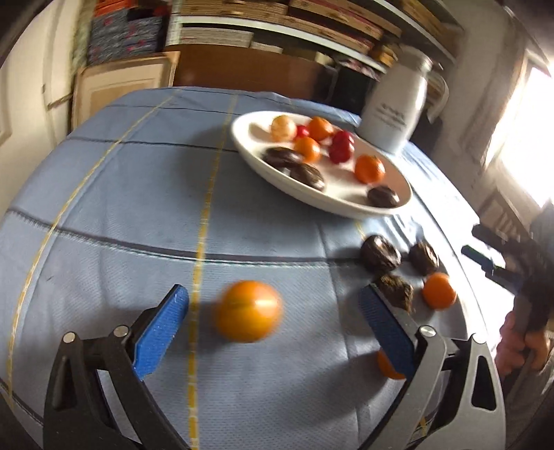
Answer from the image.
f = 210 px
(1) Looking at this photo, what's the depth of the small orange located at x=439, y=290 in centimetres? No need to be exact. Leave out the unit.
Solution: 15
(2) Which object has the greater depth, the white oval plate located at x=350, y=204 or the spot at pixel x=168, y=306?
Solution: white oval plate located at x=350, y=204
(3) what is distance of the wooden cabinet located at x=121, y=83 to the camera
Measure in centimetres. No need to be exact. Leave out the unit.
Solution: 71
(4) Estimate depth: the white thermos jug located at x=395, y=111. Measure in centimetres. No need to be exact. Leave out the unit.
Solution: 39
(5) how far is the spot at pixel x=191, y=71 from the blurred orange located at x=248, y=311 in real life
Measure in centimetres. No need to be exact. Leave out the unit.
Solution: 121
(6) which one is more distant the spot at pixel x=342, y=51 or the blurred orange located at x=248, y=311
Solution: spot at pixel x=342, y=51
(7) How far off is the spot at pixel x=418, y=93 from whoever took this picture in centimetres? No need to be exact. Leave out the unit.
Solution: 35
